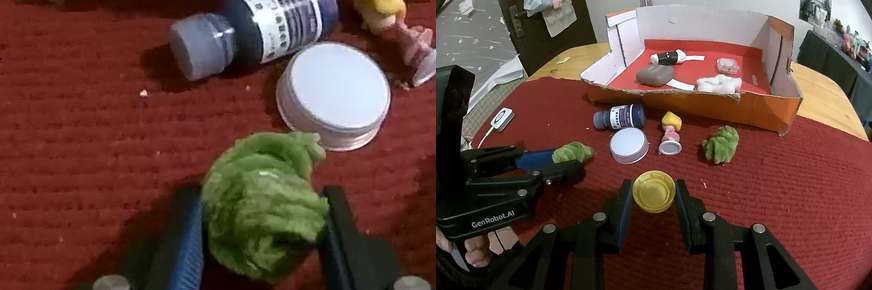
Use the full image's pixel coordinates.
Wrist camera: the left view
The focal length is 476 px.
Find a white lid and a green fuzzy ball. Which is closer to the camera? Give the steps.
White lid: pixel (334, 90), depth ≈ 16.0 cm
Green fuzzy ball: pixel (263, 210), depth ≈ 10.2 cm
Depths: 10.2 < 16.0
Closer: green fuzzy ball
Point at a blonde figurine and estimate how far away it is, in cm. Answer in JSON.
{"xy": [396, 27], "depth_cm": 18.6}
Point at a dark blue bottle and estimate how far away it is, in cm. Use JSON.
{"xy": [259, 27], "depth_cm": 15.6}
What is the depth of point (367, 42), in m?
0.194
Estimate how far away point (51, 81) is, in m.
0.153
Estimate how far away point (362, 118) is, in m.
0.155
